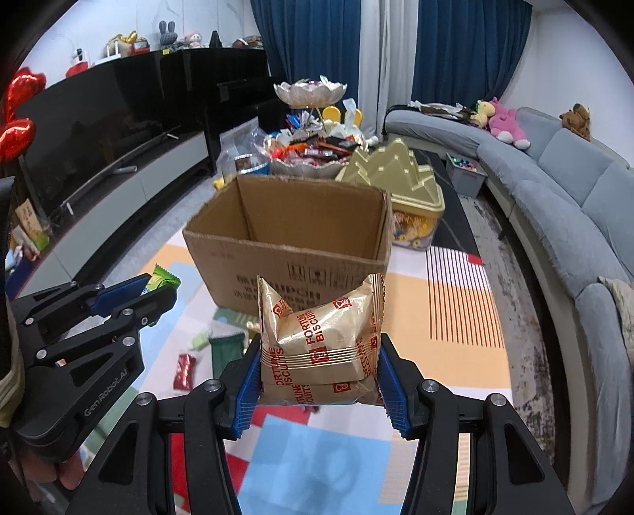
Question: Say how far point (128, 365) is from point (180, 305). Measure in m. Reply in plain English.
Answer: Somewhere around 0.314 m.

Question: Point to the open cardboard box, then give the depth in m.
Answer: (285, 273), 0.252 m

